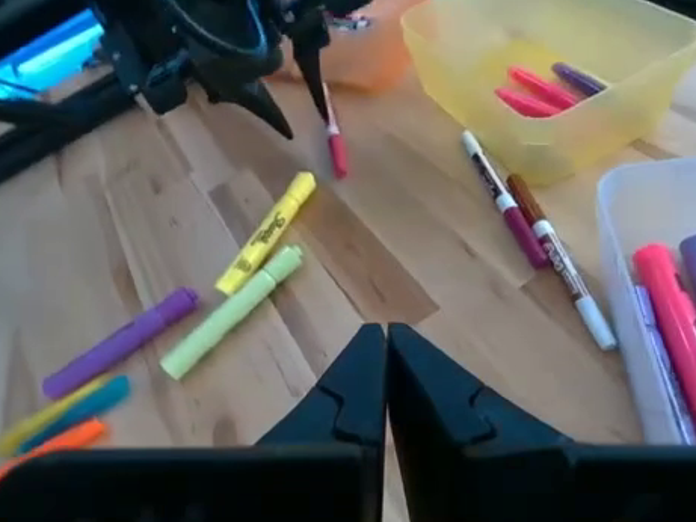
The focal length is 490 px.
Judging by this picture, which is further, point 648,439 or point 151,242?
point 151,242

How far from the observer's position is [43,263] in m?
0.445

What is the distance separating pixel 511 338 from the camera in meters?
0.280

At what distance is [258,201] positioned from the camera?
411mm

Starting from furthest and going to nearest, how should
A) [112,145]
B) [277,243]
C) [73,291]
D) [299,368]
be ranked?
[112,145] → [73,291] → [277,243] → [299,368]

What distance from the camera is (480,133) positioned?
36.6 cm

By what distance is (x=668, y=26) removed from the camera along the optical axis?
309 mm

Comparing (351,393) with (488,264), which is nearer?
(351,393)

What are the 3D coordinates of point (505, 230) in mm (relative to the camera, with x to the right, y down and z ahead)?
(104, -21, 326)

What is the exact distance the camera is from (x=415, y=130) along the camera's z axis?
41.0 centimetres

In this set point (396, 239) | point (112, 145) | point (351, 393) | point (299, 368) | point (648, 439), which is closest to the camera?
point (351, 393)

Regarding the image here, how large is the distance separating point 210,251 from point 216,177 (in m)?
0.089

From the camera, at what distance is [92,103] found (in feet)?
1.828

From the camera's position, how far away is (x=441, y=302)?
1.006 feet

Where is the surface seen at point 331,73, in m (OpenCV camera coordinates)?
(-0.016, -0.178, 0.463)

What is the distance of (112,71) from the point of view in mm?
597

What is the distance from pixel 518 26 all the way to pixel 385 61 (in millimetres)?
122

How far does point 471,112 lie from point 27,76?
2.340 ft

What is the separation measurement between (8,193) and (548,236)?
0.558 meters

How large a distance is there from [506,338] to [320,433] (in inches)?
9.48

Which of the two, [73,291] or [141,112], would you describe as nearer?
[73,291]

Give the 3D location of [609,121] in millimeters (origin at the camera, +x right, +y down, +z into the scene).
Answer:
(161, -86, 303)

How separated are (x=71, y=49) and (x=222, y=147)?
1.586ft
